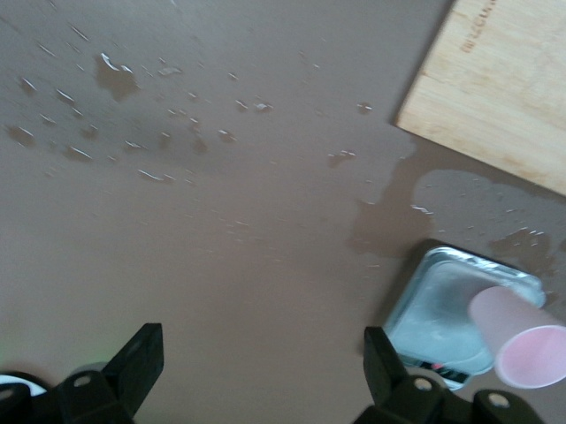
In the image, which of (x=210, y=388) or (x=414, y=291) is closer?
(x=414, y=291)

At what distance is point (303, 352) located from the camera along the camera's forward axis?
19.63 inches

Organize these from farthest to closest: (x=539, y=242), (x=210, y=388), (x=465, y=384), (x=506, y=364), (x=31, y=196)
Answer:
(x=210, y=388), (x=465, y=384), (x=31, y=196), (x=539, y=242), (x=506, y=364)

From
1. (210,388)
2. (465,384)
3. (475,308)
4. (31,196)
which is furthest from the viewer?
(210,388)

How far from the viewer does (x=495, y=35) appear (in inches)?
12.49

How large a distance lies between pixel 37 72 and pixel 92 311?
324 mm

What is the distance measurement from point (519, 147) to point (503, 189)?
52 mm

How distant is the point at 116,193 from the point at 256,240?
183mm

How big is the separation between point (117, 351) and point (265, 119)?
1.391 ft

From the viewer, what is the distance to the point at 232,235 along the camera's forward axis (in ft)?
1.43

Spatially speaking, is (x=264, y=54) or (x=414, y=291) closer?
(x=264, y=54)

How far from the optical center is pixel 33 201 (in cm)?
43.8

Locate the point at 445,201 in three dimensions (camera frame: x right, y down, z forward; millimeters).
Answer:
(185, -16, 396)

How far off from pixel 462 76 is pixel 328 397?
0.47m

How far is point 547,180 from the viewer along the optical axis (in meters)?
0.36

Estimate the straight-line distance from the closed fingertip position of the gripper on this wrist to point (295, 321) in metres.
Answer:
0.33

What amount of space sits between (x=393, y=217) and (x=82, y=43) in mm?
392

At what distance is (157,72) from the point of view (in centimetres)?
36.4

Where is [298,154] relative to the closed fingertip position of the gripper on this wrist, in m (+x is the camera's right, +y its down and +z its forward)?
(0.025, -0.132, 0.223)

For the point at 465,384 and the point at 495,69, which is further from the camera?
the point at 465,384

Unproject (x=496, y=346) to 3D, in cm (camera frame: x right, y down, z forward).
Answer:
(19.9, 12.4, 32.1)

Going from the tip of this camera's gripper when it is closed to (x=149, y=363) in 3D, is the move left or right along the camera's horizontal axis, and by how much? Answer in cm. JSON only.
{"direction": "left", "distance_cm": 4.4}

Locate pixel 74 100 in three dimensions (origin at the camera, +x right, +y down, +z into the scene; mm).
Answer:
(-238, -130, 383)

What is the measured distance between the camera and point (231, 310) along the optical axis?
48.0 cm

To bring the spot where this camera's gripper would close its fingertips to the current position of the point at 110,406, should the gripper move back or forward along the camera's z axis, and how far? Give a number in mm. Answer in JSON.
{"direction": "back", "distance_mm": 78}

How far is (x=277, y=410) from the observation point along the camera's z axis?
0.55m

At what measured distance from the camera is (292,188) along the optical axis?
0.40 meters
